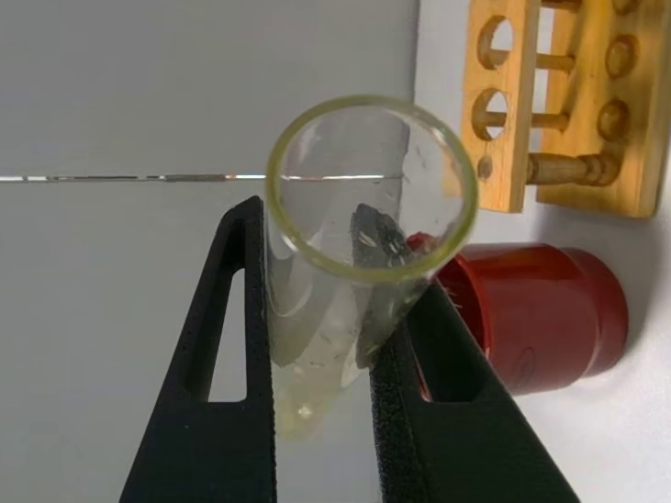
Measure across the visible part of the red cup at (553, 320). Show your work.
Real span: about 7.6 cm
Endpoints: (505, 243), (588, 375)
Span in the image = sqrt((588 - 505)^2 + (375 - 243)^2) = 156 px
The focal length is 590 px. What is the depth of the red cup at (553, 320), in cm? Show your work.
Distance = focal length * real span / span in the image = 590 * 7.6 / 156 = 28.7 cm
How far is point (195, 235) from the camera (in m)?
0.449
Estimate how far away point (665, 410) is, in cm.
27.9
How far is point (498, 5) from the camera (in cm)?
24.8
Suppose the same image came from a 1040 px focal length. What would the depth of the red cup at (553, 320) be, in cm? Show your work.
Distance = focal length * real span / span in the image = 1040 * 7.6 / 156 = 50.7 cm
